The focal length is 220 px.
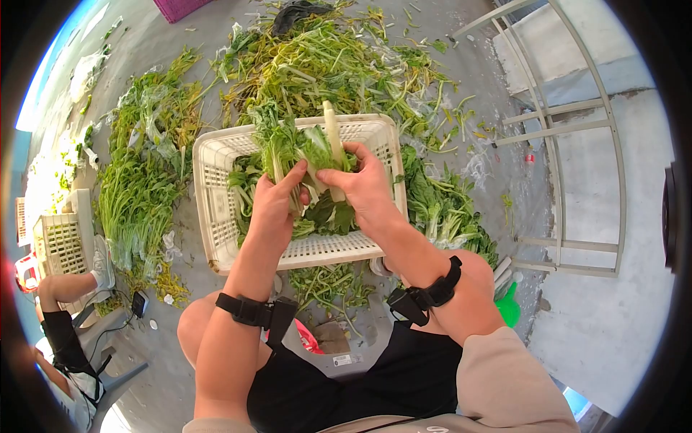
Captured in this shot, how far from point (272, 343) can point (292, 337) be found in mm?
376

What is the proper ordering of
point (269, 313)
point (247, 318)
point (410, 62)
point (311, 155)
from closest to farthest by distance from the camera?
1. point (247, 318)
2. point (269, 313)
3. point (311, 155)
4. point (410, 62)

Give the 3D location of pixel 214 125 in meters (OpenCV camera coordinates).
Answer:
(-0.518, -0.368, 0.725)

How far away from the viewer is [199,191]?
1.517ft

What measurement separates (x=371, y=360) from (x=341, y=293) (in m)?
0.402

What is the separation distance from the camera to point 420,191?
0.793m

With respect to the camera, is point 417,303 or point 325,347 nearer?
point 417,303

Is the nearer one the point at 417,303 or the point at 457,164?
the point at 417,303

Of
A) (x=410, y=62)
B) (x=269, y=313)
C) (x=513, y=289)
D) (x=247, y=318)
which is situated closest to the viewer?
(x=247, y=318)

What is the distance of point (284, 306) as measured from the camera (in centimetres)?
27.7

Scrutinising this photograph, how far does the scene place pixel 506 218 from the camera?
1023 millimetres

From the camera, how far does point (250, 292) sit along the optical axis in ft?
0.839

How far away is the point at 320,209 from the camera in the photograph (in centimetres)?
34.5

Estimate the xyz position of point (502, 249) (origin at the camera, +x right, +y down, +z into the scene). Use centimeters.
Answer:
(89.6, 17.8, 100.0)

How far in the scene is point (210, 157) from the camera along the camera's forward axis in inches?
20.93

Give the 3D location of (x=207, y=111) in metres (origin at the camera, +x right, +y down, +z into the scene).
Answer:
(-0.554, -0.432, 0.706)

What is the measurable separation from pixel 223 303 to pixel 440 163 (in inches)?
37.78

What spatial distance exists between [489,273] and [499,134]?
105.9cm

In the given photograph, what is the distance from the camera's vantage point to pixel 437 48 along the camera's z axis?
2.838ft

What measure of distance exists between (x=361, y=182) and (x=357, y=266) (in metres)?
0.639

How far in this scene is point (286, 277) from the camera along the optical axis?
819 millimetres

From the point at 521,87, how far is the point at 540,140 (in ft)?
1.458

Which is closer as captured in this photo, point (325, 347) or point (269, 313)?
point (269, 313)
